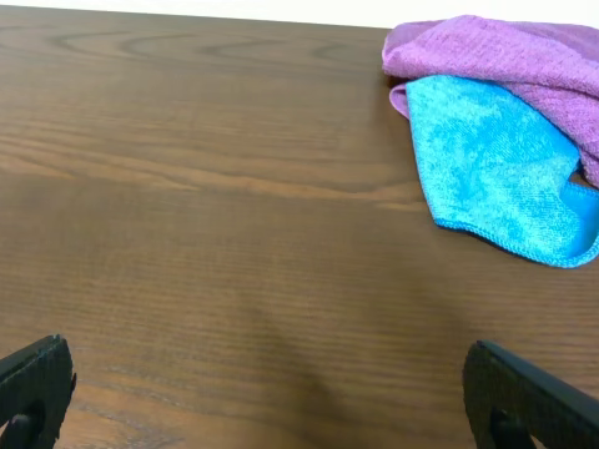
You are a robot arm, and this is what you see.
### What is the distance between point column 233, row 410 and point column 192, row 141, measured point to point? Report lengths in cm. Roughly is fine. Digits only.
23

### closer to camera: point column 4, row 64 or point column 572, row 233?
point column 572, row 233

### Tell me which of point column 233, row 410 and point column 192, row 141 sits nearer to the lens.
point column 233, row 410

